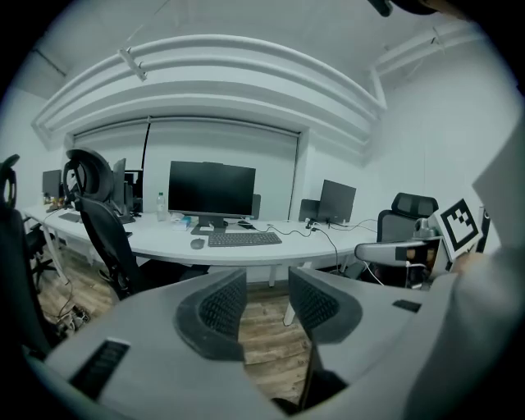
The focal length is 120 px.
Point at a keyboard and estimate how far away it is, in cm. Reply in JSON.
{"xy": [217, 239], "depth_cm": 63.2}
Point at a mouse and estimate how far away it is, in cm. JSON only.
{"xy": [198, 244], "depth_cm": 54.7}
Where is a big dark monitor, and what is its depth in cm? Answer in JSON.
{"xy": [336, 203], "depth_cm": 117.9}
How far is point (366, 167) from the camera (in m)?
1.38
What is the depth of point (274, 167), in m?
1.34
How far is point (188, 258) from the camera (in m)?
0.49
